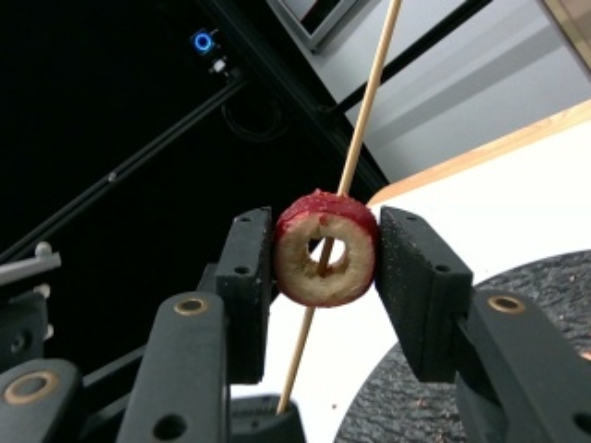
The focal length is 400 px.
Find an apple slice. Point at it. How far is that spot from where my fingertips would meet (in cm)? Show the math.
Where the fingertips would meet: at (326, 244), depth ≈ 11.2 cm
Apple slice: at (324, 216), depth ≈ 10.3 cm
Forward = object depth - fingertip depth = 10.3 - 11.2 = -0.9 cm
Right of the fingertips ≈ -0.1 cm
Down from the fingertips ≈ -0.8 cm
Total distance = sqrt(forward^2 + right^2 + down^2) = sqrt((-0.9)^2 + (-0.1)^2 + (-0.8)^2) = 1.2 cm
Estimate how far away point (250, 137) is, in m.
1.593
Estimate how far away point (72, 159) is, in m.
1.272
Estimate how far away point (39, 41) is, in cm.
127.2
